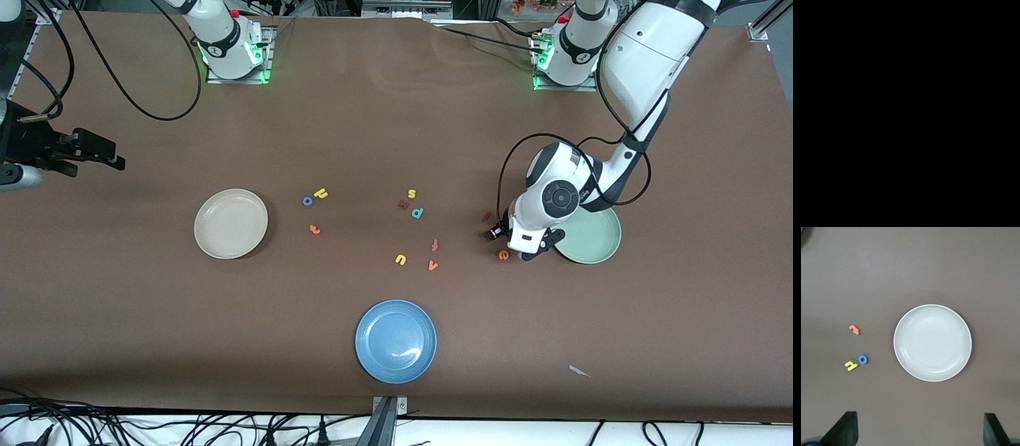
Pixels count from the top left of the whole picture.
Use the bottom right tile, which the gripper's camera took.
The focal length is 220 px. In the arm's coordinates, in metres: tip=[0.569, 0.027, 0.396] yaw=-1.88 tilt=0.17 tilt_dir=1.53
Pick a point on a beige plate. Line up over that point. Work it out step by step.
Beige plate: pixel (932, 342)
Going straight down, the gripper lands at: (956, 338)
Offset right in the picture ≈ -0.062 m
Offset up in the picture ≈ -0.013 m
Picture right, in the arm's axes = (cos(yaw), sin(yaw)) = (cos(-1.88), sin(-1.88)) = (-0.304, -0.953)
Picture up, in the arm's axes = (-sin(yaw), cos(yaw)) = (0.953, -0.304)
Move = offset right × picture right + offset up × picture up = -0.062 × (-0.304, -0.953) + (-0.013) × (0.953, -0.304) = (0.006, 0.063) m
Target = tip + move = (0.569, 0.027) + (0.006, 0.063) = (0.575, 0.090) m
Distance to move = √(0.006² + 0.063²) = 0.063 m
Lined up already (within 0.02 m)? 0.063 ≥ 0.02, so no
